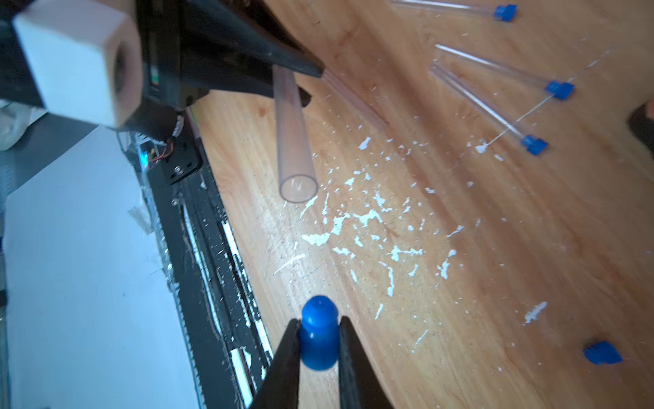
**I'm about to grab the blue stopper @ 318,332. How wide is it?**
0.014 m

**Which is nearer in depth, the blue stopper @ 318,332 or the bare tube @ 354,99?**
the blue stopper

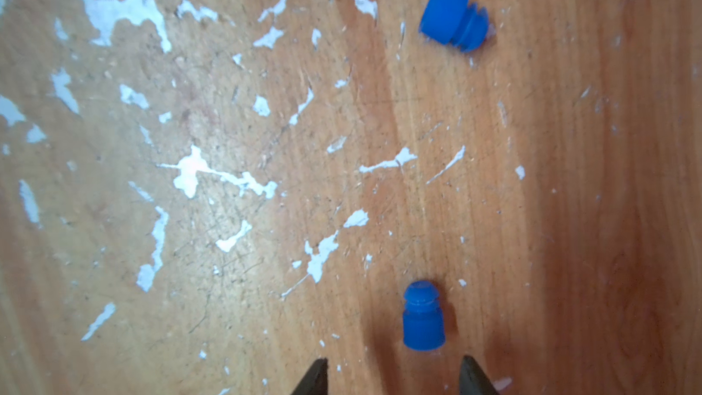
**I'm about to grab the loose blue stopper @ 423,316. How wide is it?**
0.016 m

